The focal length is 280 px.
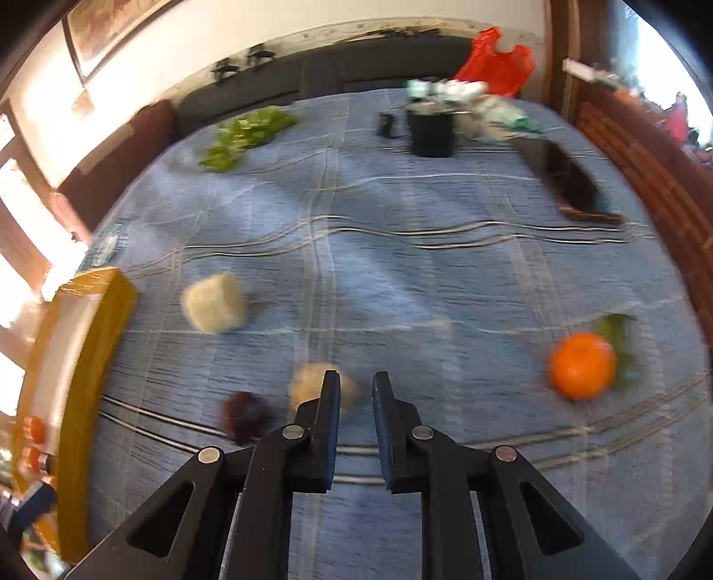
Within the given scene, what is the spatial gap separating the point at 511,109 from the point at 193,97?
5.141 ft

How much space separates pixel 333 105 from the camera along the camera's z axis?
389mm

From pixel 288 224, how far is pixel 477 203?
15.5 centimetres

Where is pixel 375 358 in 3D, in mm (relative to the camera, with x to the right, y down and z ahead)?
(13, 28, 150)

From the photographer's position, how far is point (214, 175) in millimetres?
298

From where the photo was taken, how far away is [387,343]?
0.506 ft

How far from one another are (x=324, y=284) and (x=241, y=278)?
70 mm

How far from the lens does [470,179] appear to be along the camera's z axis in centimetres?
21.3

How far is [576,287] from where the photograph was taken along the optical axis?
0.139 m

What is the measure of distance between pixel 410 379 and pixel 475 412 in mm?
40

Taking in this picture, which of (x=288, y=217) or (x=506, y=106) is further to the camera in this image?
(x=506, y=106)

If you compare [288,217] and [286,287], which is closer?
[286,287]

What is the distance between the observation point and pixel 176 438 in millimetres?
140

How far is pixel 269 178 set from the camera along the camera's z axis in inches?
10.23

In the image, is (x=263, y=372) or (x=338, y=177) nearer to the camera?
(x=263, y=372)

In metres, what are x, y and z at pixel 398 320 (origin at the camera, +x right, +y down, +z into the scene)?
(0.027, 0.007, 0.157)

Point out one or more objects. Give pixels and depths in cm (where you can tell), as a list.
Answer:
- lone orange (582, 365): 9.7 cm
- green leaf (622, 344)

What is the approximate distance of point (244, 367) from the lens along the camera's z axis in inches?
6.36
